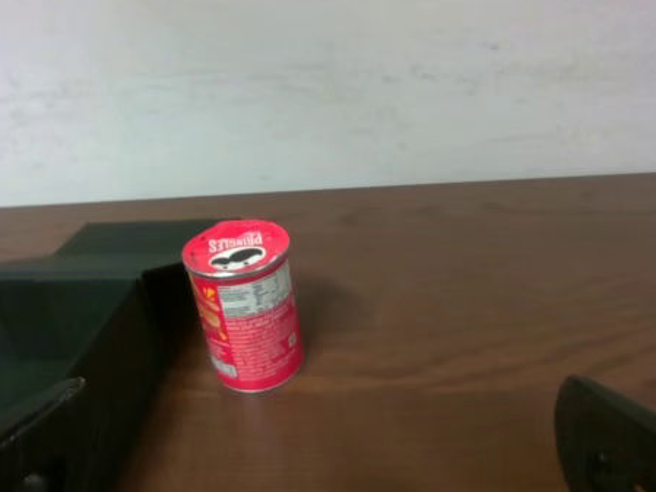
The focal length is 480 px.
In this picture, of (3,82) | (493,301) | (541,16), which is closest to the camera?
(493,301)

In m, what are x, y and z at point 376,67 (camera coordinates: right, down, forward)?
(0.058, -0.214, 0.567)

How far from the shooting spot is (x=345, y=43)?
1.820 ft

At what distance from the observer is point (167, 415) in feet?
1.038

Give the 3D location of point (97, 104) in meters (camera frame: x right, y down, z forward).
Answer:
(-0.297, -0.183, 0.600)

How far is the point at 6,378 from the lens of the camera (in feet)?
1.157

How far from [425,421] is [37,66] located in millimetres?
610

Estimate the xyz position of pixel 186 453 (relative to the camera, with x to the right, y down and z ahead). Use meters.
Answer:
(-0.087, 0.127, 0.290)

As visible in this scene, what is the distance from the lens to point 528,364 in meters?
0.334

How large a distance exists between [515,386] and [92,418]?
288 millimetres

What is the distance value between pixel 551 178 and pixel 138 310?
0.519 meters

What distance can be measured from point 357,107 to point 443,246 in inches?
8.66

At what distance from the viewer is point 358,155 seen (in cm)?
61.8

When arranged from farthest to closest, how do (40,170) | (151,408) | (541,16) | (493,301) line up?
1. (40,170)
2. (541,16)
3. (493,301)
4. (151,408)

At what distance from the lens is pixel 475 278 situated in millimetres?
427

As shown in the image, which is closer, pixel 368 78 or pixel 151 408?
pixel 151 408

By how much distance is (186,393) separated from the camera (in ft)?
1.089

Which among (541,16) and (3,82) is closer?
(541,16)

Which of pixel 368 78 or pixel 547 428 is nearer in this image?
pixel 547 428

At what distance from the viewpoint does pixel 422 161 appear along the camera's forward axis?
618 millimetres

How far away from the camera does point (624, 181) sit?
22.76 inches

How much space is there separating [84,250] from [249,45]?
0.998 feet

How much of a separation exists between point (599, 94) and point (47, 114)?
696 millimetres
